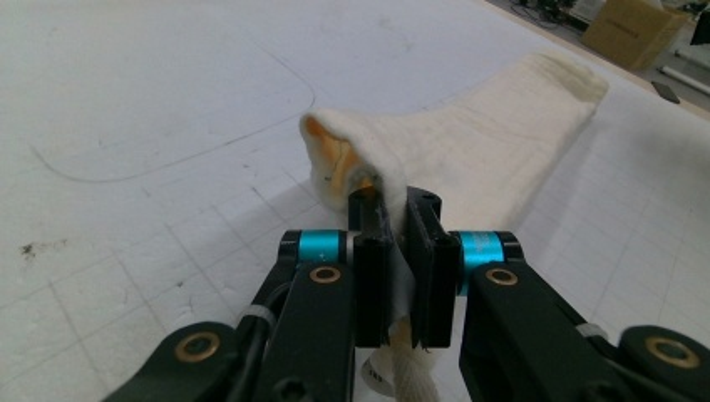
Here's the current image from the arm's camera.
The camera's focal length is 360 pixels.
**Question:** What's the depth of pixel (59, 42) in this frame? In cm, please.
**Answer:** Approximately 20.9 centimetres.

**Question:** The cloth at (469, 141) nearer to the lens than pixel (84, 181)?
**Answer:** nope

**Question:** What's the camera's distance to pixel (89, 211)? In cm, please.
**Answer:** Around 14.0 centimetres.

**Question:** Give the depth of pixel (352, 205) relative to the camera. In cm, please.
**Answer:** Its depth is about 10.8 centimetres.

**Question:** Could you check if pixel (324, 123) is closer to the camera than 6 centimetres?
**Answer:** nope

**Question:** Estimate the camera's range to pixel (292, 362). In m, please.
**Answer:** Depth: 0.055 metres.

